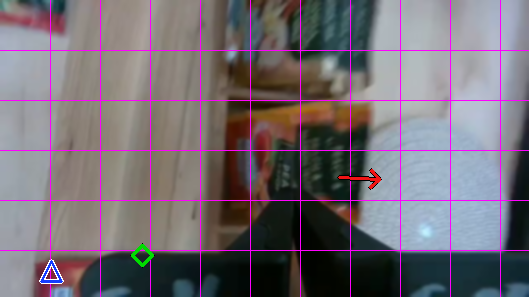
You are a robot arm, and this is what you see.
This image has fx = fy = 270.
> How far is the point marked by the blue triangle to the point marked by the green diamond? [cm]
18.7 centimeters
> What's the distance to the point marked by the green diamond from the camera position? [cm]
3.6 centimeters
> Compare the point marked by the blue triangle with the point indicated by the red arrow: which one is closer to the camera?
the point marked by the blue triangle
